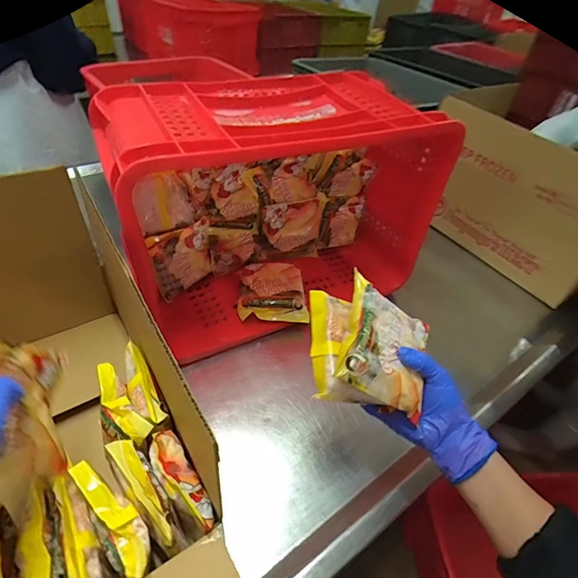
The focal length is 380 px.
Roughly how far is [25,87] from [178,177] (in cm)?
62.5

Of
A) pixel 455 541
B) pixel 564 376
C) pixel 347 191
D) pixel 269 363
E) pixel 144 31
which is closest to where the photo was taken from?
pixel 269 363

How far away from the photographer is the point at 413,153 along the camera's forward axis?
2.165 ft

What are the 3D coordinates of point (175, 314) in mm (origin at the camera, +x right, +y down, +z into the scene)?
(-210, 46, 704)

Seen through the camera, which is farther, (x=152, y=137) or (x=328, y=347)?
(x=152, y=137)

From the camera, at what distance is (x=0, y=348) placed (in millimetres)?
349

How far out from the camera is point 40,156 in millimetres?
1018

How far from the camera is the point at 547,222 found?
31.93 inches

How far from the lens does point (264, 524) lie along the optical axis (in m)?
0.491

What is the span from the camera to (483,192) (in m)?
0.914

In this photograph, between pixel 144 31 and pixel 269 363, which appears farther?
pixel 144 31

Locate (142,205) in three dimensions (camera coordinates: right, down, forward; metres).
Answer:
(-0.245, -0.139, 0.637)

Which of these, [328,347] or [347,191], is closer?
[328,347]

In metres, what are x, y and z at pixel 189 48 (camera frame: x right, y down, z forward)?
(-0.413, -0.995, 1.585)

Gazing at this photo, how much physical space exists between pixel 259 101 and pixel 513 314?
660 millimetres

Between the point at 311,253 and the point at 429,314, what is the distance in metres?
0.292

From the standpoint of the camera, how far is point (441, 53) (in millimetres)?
1309

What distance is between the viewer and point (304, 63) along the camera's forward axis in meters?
1.140

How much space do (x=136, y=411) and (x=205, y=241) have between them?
0.346m

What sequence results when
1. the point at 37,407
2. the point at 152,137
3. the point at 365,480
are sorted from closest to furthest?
1. the point at 37,407
2. the point at 152,137
3. the point at 365,480

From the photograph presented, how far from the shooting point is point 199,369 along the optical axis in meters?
0.630

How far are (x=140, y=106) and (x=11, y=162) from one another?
685mm

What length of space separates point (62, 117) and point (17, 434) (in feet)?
3.124
